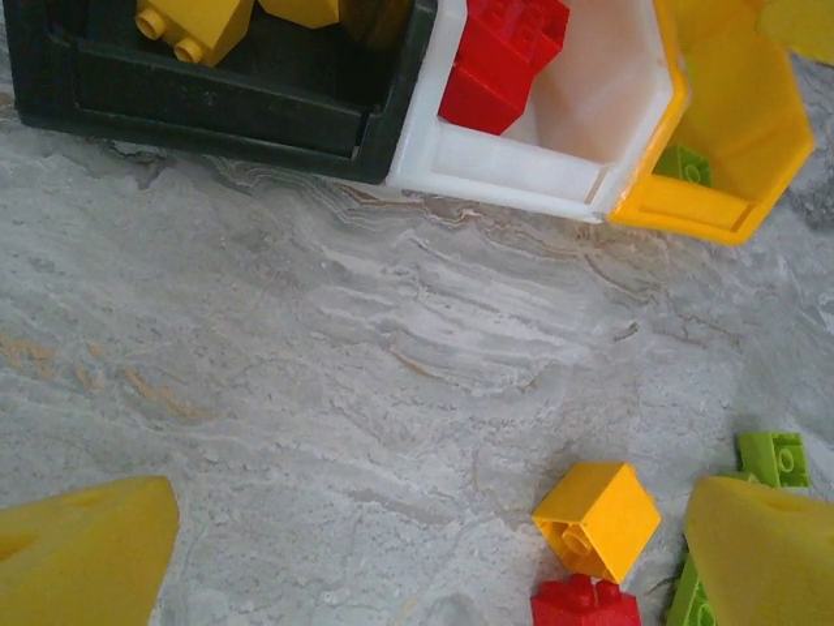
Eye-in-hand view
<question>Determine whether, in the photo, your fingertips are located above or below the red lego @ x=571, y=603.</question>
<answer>above</answer>
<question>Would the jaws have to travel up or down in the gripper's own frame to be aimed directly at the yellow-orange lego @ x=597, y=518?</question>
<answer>down</answer>
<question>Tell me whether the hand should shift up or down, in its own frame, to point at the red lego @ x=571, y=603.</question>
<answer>down</answer>
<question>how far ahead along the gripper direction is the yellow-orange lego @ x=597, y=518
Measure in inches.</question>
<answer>approximately 3.3 inches</answer>
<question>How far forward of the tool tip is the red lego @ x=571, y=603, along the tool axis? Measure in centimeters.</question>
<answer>approximately 6.8 centimeters</answer>
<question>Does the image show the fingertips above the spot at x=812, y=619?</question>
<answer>yes</answer>
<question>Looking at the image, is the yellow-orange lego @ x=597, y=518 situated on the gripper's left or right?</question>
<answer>right</answer>
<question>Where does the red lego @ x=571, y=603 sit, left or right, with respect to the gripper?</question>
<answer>right</answer>
